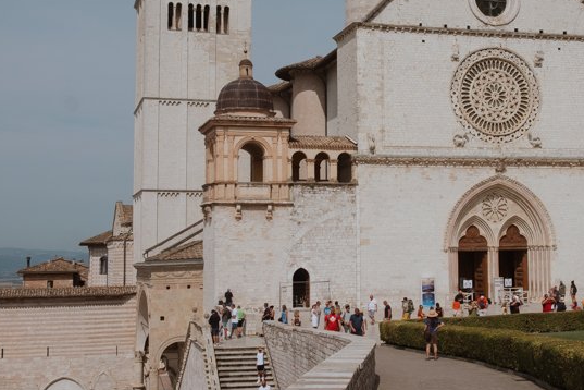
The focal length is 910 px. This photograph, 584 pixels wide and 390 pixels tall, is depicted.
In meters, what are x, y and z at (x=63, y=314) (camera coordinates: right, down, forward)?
(-11.41, 5.95, 47.27)

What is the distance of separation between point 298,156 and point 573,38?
13.7 m

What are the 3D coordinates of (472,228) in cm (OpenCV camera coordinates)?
(785, 145, 3938)

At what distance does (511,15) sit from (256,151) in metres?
12.8

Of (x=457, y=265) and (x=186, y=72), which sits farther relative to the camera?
(x=186, y=72)

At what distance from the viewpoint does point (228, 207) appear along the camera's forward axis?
35615 millimetres

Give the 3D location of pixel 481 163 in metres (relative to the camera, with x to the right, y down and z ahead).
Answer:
(8.12, -1.33, 38.72)

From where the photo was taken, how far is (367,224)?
37260mm

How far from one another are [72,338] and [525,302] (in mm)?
22760

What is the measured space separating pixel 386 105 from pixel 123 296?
1850 centimetres

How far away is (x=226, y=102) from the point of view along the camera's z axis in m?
37.4

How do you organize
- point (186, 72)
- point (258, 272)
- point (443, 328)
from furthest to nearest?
point (186, 72), point (258, 272), point (443, 328)

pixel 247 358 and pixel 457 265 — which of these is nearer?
pixel 247 358

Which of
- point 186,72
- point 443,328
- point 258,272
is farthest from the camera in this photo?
point 186,72

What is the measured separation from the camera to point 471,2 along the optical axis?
3892 cm

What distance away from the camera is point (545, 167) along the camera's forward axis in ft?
130

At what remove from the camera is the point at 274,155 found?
119 feet

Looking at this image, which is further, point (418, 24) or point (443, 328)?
point (418, 24)

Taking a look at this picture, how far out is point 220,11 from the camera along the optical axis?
174ft

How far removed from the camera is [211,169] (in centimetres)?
3637

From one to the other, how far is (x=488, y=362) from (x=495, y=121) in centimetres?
1800

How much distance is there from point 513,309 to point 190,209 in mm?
23210

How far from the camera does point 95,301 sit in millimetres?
47855
